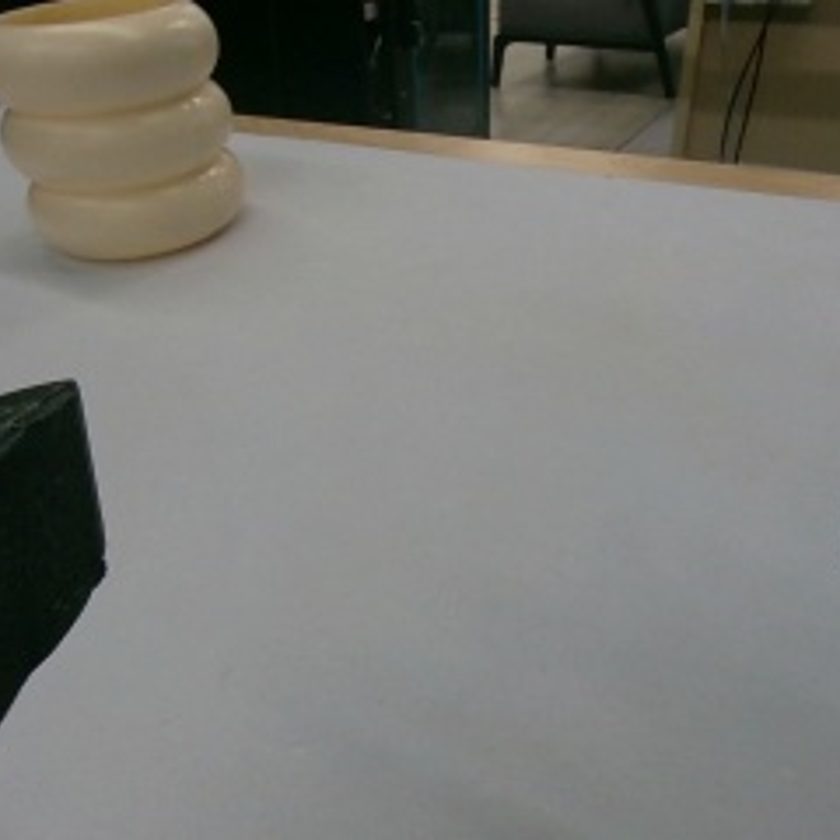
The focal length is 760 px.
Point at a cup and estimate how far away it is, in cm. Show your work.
Location: (117, 148)
Endpoints: (3, 146), (230, 108)
Apparent size = √((230 − 3)² + (146 − 108)²) = 230 px
Physical size ≈ 10.0 cm
Distance = focal length × physical size / apparent size = 760 × 10.0 / 230 = 33.0 cm
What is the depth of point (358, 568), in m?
0.190
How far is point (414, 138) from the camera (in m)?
0.548
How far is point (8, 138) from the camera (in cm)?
33.2
